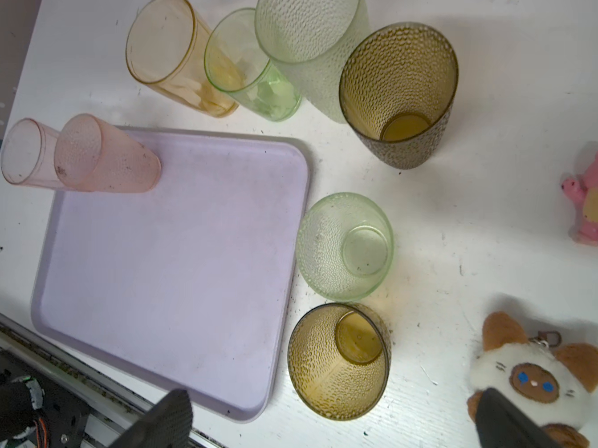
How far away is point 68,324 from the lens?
0.437 m

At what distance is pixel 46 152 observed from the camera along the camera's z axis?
0.375 m

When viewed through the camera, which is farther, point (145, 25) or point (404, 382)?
point (145, 25)

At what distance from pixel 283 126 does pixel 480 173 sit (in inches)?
8.12

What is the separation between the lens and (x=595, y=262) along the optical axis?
0.203m

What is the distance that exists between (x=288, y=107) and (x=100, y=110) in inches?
12.32

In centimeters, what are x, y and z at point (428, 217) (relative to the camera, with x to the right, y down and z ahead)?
(11.8, -0.6, 26.1)

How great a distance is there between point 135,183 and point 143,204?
0.137ft

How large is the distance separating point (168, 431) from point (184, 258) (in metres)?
0.300

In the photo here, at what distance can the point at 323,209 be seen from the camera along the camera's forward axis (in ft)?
0.758

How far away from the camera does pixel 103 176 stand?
0.336m

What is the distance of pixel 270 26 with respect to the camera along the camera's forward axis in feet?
0.764

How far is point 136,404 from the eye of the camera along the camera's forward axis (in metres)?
0.398

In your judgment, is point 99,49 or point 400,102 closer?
point 400,102

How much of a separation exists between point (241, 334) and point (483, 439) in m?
0.271

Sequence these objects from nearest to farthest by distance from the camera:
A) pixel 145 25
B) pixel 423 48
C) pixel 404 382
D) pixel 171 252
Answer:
pixel 423 48
pixel 404 382
pixel 145 25
pixel 171 252

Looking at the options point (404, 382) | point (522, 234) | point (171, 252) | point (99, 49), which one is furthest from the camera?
point (99, 49)

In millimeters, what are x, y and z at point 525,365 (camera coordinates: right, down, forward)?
(158, 93, 189)

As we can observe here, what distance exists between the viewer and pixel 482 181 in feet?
0.803

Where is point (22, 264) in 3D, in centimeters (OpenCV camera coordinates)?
(-40.8, 5.7, 50.1)

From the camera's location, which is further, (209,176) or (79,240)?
(79,240)

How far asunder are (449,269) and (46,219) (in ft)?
1.830

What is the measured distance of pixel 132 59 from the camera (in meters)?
0.317
